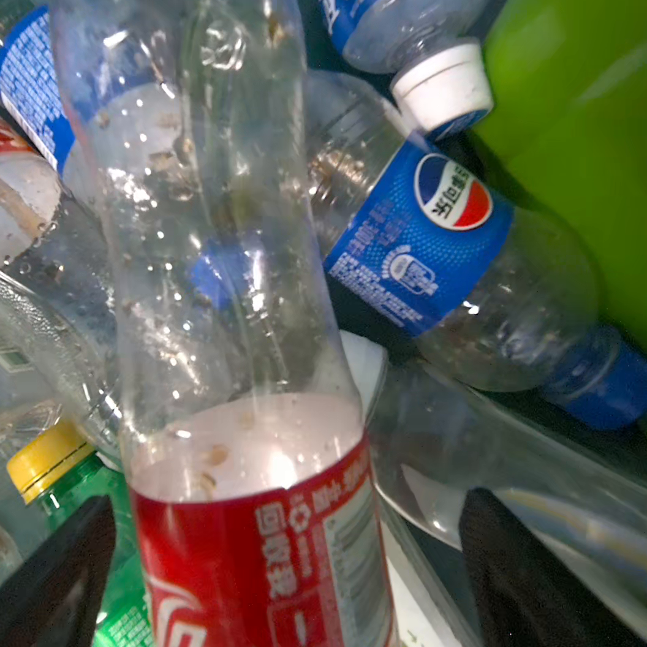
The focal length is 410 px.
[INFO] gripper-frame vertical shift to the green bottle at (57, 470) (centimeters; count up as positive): -4.6
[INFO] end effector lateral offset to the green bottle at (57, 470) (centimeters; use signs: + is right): -8.3
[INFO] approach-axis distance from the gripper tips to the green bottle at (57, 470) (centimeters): 5.1
